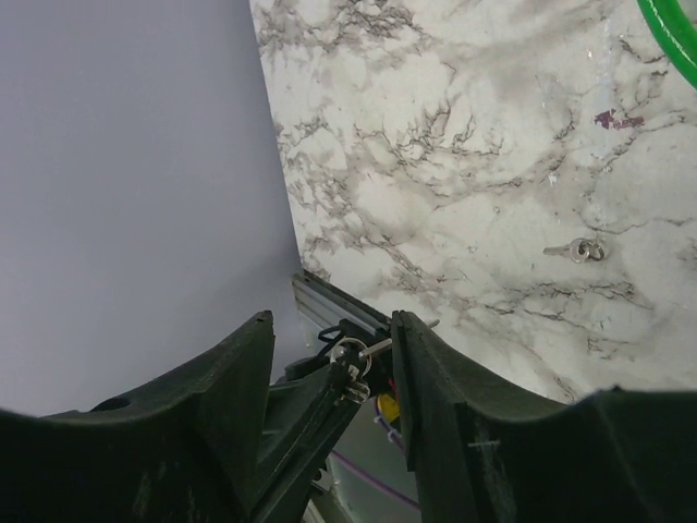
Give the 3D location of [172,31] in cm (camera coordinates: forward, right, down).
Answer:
(60.8, -25.8, -33.6)

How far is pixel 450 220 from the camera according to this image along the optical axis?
0.361m

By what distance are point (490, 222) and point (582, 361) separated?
11.5 centimetres

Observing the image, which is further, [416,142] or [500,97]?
[416,142]

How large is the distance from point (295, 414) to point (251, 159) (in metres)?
0.593

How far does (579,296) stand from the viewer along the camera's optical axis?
272 millimetres

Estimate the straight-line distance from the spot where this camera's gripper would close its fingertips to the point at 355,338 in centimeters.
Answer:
44.8

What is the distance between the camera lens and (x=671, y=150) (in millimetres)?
204

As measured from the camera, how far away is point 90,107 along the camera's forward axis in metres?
0.581

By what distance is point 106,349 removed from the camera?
0.654 metres

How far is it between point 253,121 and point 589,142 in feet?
1.844

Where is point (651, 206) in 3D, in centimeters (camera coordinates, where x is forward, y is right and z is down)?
(21.9, 15.6, -3.0)

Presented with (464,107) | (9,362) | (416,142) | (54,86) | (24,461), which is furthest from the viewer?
(9,362)

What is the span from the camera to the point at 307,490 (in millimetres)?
173

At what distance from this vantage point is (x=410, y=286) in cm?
44.7

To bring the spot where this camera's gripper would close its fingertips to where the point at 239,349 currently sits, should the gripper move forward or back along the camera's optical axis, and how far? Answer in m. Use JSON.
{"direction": "back", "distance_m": 0.044}

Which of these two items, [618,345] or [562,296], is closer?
[618,345]

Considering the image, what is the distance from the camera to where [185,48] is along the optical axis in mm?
621

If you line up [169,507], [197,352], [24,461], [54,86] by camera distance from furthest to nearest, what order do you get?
[197,352], [54,86], [169,507], [24,461]

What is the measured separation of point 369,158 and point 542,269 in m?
0.219

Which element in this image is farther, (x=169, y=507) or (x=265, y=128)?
(x=265, y=128)

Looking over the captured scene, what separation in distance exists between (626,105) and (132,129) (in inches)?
24.15

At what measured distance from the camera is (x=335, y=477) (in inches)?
36.70

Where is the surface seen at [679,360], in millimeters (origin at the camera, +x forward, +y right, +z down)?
(229, 178, 52)

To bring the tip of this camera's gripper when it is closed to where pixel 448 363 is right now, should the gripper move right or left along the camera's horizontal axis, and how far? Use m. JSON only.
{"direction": "right", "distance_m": 0.027}

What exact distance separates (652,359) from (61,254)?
689mm

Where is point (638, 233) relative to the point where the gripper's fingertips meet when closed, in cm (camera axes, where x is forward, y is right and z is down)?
(8.0, 16.1, -3.6)
